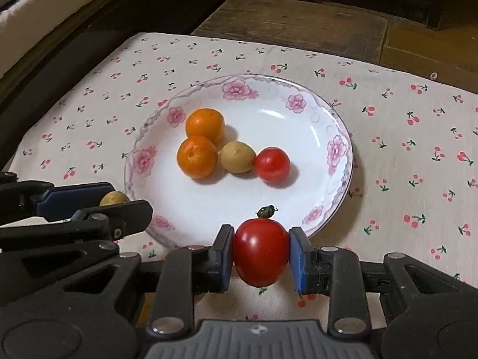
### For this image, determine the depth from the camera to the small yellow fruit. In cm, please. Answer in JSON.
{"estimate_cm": 24.8}

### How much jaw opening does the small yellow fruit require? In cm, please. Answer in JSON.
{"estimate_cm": 3.0}

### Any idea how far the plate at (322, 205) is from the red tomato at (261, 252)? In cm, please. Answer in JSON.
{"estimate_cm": 10.1}

